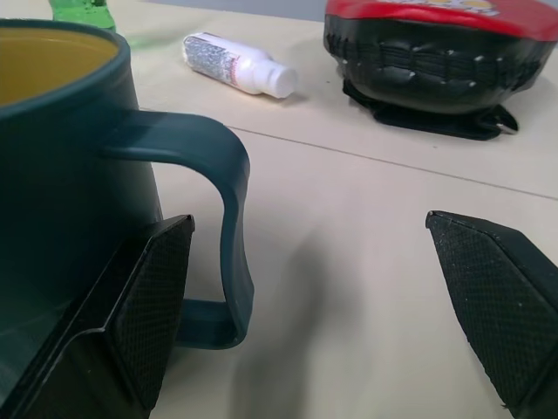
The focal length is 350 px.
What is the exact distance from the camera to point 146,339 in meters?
0.065

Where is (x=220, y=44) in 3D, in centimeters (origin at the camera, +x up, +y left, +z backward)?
(14.6, 4.8, -30.3)

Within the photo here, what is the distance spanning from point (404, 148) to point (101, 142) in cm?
22.1

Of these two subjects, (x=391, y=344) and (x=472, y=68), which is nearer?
(x=391, y=344)

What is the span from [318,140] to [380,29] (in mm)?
82

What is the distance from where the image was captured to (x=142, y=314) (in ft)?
0.210

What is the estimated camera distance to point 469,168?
22.7 centimetres

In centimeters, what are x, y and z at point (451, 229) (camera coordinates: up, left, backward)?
(-0.5, -4.6, -8.9)

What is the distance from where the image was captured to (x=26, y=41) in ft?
0.314

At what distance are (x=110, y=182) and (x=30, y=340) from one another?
37 mm

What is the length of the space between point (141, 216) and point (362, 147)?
0.629 feet

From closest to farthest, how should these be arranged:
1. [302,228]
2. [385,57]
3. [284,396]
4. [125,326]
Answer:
[125,326], [284,396], [302,228], [385,57]

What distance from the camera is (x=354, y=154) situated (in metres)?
0.238

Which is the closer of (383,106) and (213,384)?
(213,384)

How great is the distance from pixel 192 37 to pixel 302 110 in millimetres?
138

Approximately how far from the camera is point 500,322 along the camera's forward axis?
6.8 cm

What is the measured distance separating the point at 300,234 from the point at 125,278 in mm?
114

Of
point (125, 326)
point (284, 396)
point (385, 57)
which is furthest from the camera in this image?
point (385, 57)

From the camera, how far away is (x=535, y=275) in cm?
6.2

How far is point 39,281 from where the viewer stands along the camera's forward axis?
69mm

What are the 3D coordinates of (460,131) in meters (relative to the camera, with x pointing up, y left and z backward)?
(0.058, -0.139, -0.254)

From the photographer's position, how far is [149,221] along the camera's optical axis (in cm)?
8.5
